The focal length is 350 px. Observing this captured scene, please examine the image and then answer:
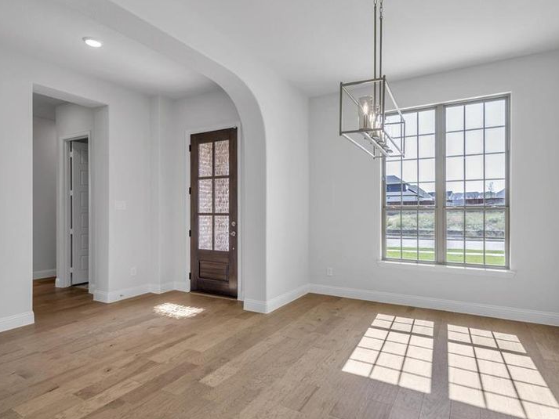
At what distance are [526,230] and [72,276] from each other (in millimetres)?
6375

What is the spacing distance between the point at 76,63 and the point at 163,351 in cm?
339

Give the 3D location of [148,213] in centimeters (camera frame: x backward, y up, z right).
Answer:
(-533, -6, -198)

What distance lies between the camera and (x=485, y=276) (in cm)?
406

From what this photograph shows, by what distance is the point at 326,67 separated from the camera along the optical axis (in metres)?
4.22

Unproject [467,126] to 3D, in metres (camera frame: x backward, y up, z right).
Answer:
(-4.30, 1.02, 2.31)

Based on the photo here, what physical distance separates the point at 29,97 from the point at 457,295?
5418mm

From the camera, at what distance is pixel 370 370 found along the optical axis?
2.76 meters

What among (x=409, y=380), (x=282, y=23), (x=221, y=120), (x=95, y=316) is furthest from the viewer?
(x=221, y=120)

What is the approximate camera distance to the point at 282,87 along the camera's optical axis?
459cm

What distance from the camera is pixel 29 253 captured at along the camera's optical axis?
3897 mm

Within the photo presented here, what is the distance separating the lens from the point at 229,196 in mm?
4988

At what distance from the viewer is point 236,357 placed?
2966 mm

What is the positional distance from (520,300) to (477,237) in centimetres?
81

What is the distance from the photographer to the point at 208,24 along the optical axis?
3.24 meters

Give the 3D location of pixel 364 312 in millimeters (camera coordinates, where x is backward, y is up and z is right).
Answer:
(-4231, -1246, 1031)

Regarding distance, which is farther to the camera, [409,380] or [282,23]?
[282,23]

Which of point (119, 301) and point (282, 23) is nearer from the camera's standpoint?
point (282, 23)

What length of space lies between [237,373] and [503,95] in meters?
4.12

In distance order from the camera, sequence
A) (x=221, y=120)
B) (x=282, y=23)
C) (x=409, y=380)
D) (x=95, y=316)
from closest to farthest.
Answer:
(x=409, y=380) < (x=282, y=23) < (x=95, y=316) < (x=221, y=120)

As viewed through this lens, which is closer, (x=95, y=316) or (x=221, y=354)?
(x=221, y=354)

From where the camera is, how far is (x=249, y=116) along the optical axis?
4.24m

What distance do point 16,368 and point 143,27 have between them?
284 cm
